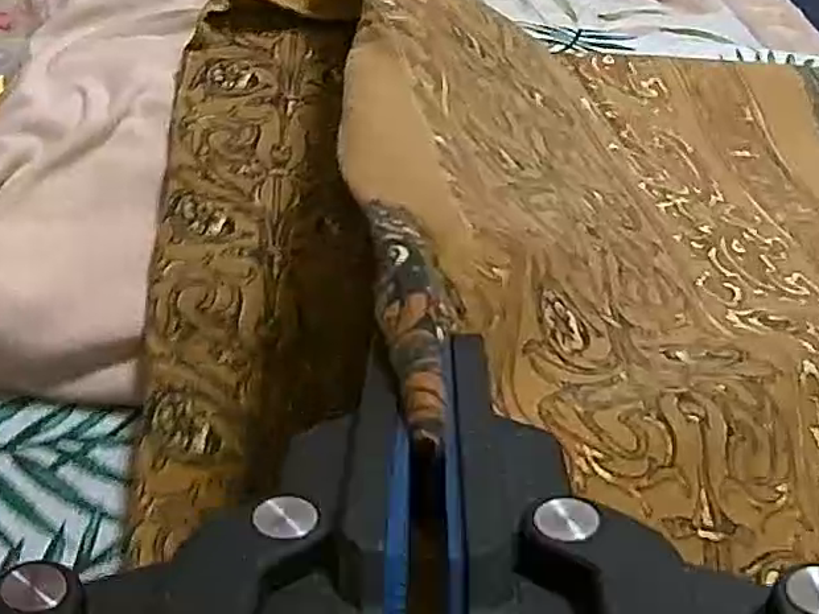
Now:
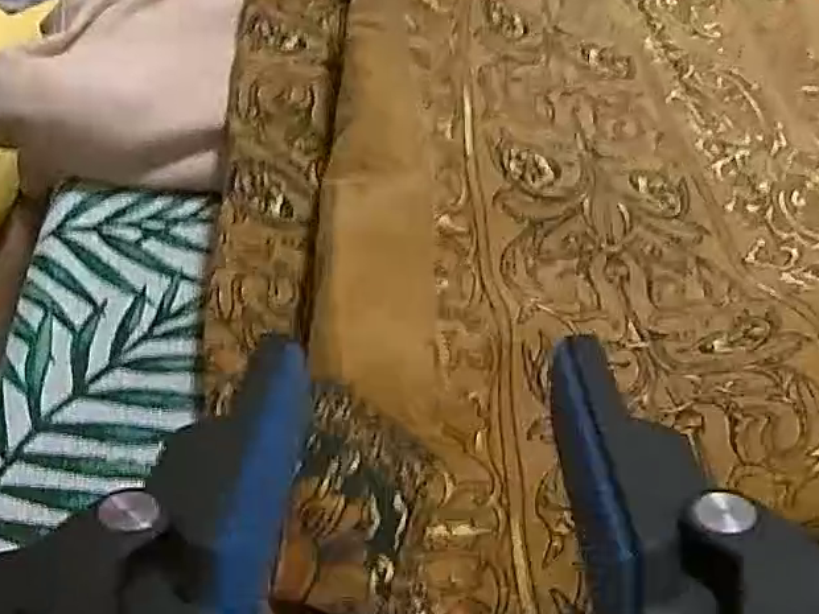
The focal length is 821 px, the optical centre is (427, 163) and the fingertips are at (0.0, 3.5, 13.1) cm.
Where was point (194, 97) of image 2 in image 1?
[105, 295]
